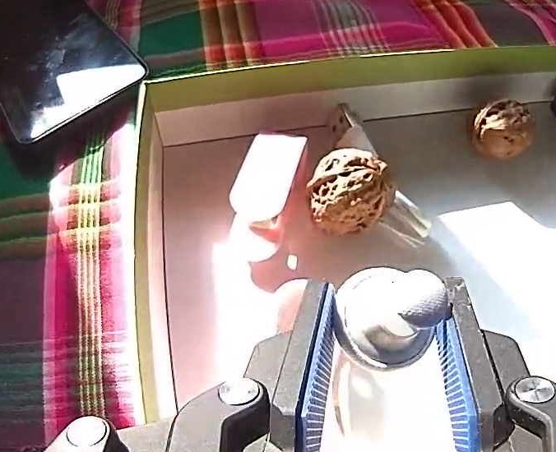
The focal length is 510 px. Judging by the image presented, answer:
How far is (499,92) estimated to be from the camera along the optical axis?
0.210m

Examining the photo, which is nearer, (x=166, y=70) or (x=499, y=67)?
(x=499, y=67)

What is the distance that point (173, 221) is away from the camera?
18.8cm

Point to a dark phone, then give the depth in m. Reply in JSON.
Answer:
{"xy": [56, 62], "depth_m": 0.240}

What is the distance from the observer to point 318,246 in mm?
180

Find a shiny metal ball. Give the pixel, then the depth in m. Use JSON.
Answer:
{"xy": [385, 321], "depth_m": 0.107}

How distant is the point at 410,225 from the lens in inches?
6.88

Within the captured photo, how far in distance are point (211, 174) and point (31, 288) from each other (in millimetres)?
86

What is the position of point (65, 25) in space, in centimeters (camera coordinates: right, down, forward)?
(-12.8, -10.9, 25.9)

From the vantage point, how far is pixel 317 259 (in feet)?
0.582

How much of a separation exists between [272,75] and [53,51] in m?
0.140

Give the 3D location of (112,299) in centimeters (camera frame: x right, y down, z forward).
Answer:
(-6.0, 2.7, 17.4)

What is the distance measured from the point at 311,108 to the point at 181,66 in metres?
0.082

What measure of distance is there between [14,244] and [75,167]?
0.044 metres

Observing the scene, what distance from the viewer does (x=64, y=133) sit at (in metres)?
0.215

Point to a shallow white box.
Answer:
(150, 132)

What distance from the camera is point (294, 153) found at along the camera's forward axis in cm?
17.6

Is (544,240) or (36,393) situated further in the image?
(544,240)

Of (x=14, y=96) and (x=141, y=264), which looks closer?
(x=141, y=264)

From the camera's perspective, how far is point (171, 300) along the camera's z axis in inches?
6.69
